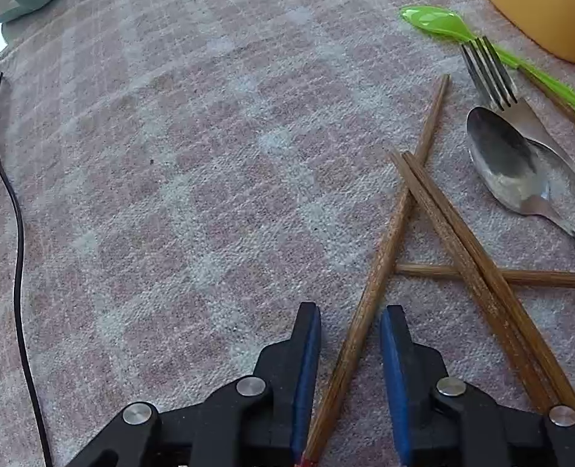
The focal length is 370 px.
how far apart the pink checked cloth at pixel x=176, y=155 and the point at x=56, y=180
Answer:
2.9 inches
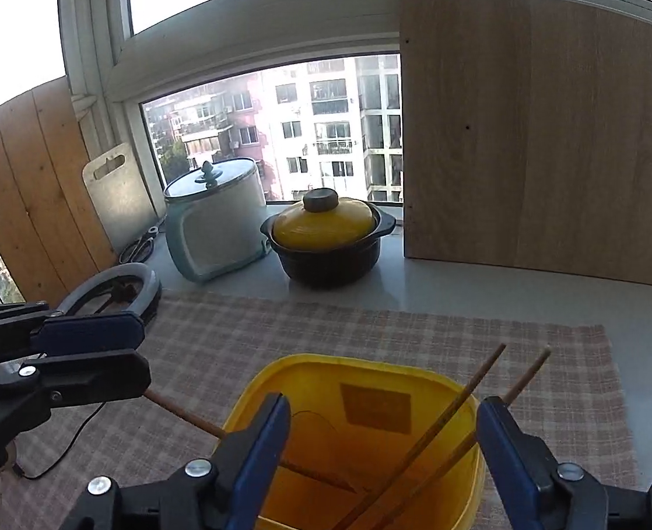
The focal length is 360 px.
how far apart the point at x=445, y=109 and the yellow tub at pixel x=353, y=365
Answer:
14.8 inches
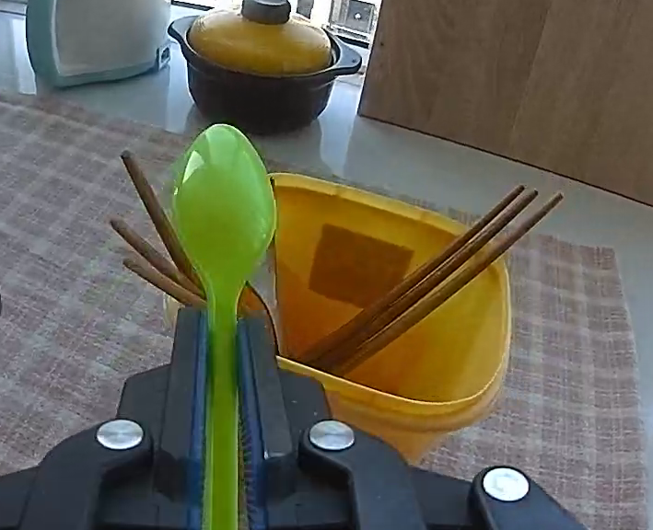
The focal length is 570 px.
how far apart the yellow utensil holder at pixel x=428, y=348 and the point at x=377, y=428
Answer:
4.2 inches
